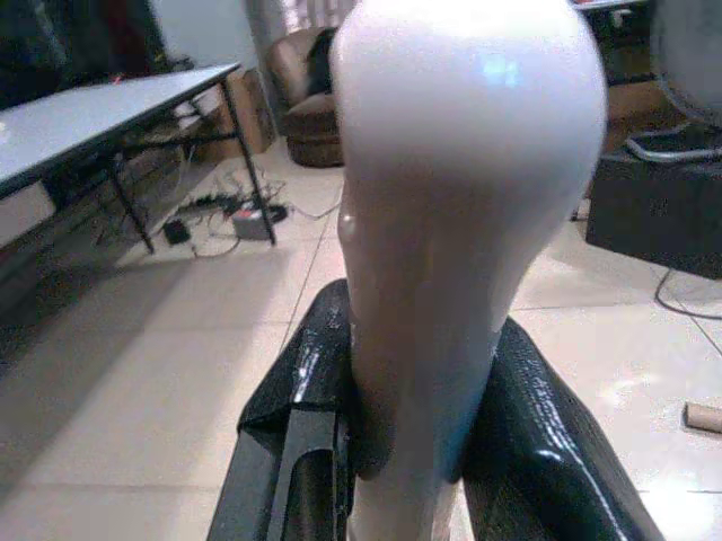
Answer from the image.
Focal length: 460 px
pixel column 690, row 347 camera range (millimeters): 1014
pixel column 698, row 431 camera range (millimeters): 864
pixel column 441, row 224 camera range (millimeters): 63
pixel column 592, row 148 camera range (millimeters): 62
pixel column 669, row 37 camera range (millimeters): 1033
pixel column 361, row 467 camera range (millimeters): 70
